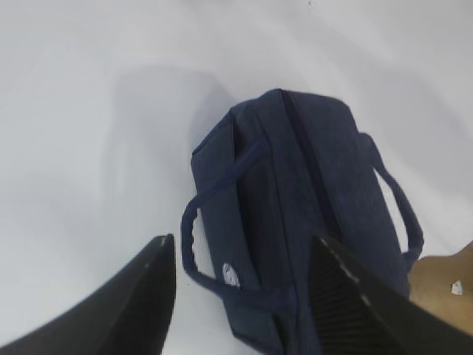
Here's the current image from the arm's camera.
Q1. L/R offset to the small white label @ (230, 275) from the tips? [centimetres]
A1. 1.0 cm to the left

Q2. How much does the wrist need to advance for the fingertips to be even with the small white label @ (230, 275)?
A: 1.8 cm
B: 19.1 cm
C: 8.7 cm
D: 4.0 cm
A2. B

Q3. What's the gripper-frame vertical offset between the gripper's line and the small white label @ (230, 275)?
A: 14.9 cm down
B: 14.9 cm up
A3. A

